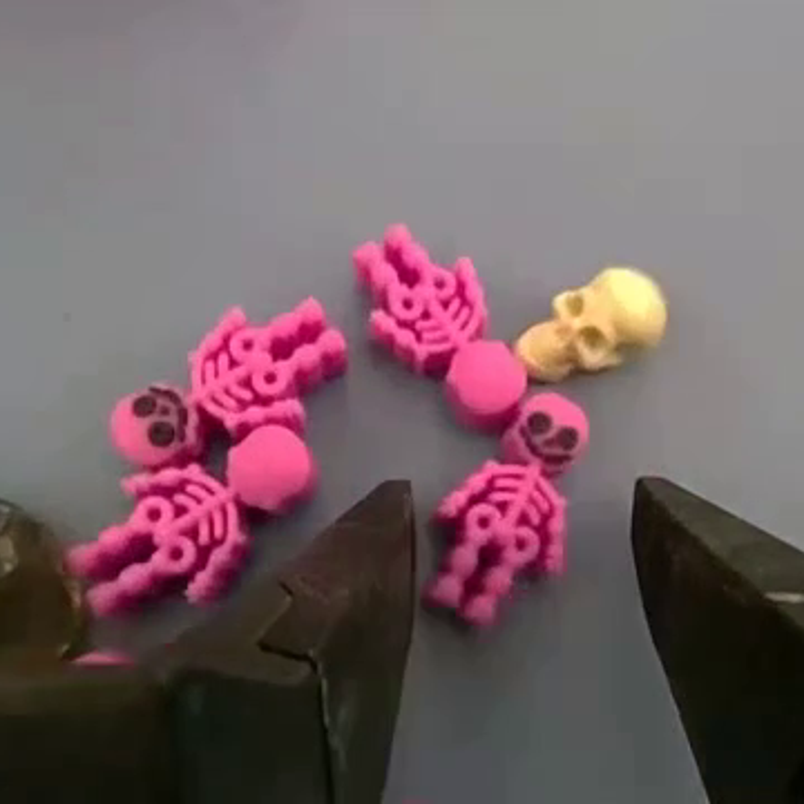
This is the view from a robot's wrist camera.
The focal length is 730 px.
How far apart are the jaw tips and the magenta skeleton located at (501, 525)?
1 centimeter.

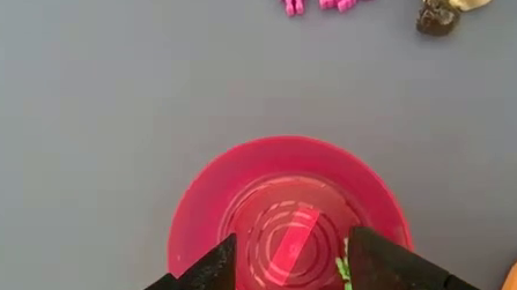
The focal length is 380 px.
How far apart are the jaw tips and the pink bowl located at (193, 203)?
10 centimeters.

